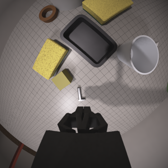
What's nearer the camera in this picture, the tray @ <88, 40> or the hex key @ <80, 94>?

the tray

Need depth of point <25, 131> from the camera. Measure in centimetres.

34.8 cm

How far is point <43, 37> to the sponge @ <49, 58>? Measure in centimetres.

7.9 cm

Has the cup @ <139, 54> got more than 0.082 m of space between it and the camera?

yes

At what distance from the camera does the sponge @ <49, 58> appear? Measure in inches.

6.9 in

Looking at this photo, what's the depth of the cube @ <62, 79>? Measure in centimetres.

19.2 cm

